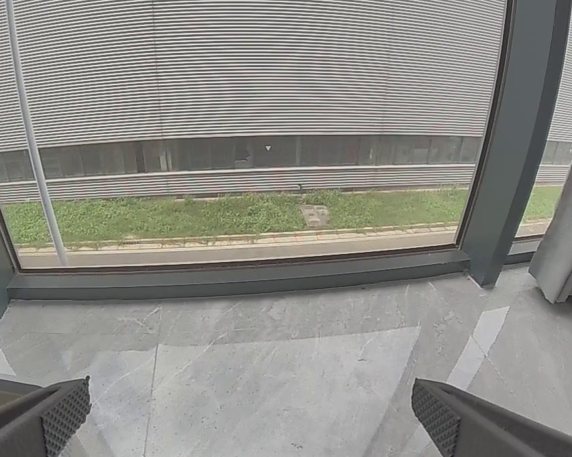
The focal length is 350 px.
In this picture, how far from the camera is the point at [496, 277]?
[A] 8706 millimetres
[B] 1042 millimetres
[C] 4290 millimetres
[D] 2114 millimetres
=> [B]
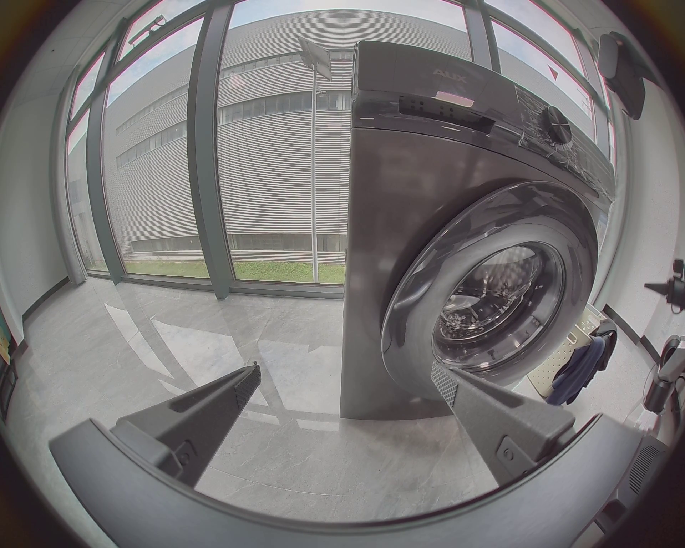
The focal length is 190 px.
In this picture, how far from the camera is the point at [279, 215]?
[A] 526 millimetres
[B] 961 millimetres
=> [B]
